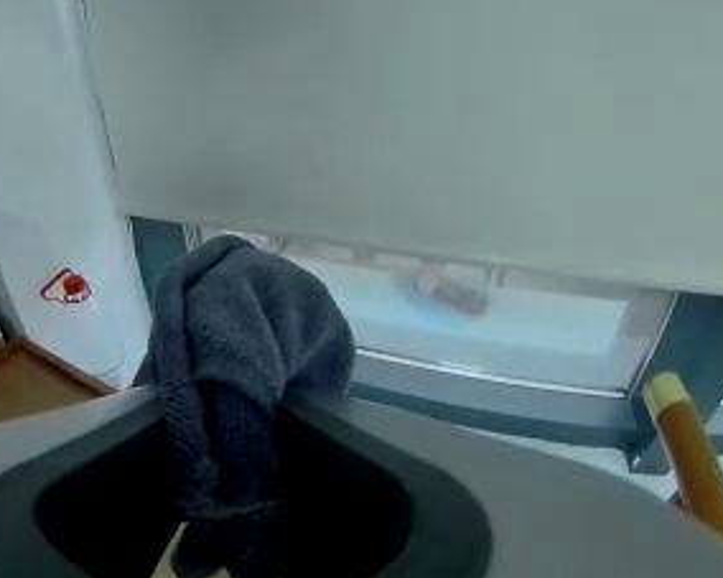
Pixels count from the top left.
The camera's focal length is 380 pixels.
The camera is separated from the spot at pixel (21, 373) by 35.6 centimetres.
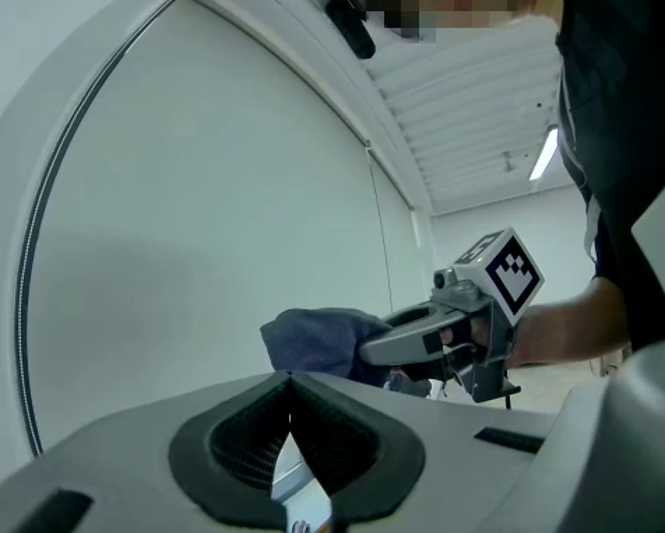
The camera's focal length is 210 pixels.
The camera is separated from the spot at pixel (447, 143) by 240.5 centimetres.
